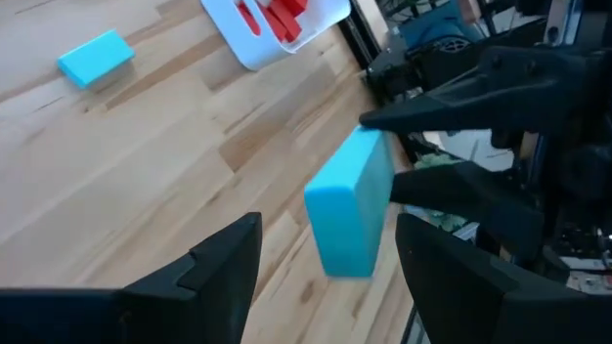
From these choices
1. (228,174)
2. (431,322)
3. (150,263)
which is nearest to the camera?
(431,322)

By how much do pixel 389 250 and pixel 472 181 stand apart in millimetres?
480

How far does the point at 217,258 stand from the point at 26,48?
0.326 metres

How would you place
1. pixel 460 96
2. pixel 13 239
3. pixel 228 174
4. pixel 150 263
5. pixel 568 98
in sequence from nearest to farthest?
pixel 568 98, pixel 460 96, pixel 13 239, pixel 150 263, pixel 228 174

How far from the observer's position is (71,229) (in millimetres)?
275

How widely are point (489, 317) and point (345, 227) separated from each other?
1.55 inches

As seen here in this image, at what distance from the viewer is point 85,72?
288mm

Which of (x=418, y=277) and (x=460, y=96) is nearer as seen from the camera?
(x=418, y=277)

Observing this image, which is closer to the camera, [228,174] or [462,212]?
[462,212]

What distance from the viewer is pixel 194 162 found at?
364 mm

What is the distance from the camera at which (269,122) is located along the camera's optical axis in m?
0.452

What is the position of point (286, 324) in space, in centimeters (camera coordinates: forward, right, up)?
(41.9, -2.5, -20.4)

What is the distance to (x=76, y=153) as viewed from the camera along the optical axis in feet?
0.939

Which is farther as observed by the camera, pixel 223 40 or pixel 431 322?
pixel 223 40

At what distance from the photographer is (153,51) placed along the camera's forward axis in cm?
35.0

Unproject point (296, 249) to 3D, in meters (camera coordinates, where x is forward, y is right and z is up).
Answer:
(0.450, -0.013, -0.110)

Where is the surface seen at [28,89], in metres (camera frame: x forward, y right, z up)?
(0.269, -0.238, 0.071)

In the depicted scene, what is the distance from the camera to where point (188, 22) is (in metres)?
0.386

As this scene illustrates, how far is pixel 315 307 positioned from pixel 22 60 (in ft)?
1.419

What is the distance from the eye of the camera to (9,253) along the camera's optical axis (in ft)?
0.806

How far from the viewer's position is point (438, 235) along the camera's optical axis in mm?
87

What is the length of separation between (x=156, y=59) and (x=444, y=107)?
1.074ft

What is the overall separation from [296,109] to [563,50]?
39.1cm
